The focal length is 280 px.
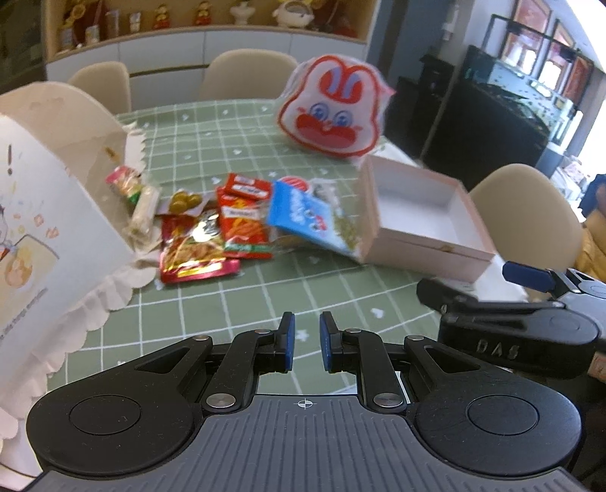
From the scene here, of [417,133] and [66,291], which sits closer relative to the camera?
[66,291]

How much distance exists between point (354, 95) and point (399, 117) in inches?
79.08

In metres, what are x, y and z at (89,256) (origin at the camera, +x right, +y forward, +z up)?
(-0.254, 0.260, -0.009)

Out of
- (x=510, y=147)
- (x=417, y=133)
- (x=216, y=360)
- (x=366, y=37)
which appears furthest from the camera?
(x=417, y=133)

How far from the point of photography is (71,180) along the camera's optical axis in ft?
0.761

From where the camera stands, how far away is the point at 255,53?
0.855m

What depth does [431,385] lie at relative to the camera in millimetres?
63

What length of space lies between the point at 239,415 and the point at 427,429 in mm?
42

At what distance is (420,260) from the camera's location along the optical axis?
1.211 feet

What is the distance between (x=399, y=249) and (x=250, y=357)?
1.046ft

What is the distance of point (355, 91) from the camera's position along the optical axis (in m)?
0.463

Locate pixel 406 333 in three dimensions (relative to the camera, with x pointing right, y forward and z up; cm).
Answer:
(12.7, 31.9, -10.4)

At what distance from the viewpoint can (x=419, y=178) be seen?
47.5 centimetres

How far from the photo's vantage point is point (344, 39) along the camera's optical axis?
1.107 metres

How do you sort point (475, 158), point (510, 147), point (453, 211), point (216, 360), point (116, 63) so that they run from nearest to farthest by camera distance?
point (216, 360)
point (453, 211)
point (116, 63)
point (510, 147)
point (475, 158)

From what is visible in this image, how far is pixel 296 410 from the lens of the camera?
0.189ft

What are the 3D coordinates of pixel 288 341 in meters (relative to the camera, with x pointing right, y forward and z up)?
(-0.006, 0.095, -0.033)

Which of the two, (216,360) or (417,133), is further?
(417,133)

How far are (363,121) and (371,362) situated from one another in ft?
1.692

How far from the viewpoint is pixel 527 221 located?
0.580 meters

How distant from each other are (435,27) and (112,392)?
2.712 m

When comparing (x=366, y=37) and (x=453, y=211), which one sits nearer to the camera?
(x=453, y=211)

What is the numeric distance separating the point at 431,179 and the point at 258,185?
0.314 metres
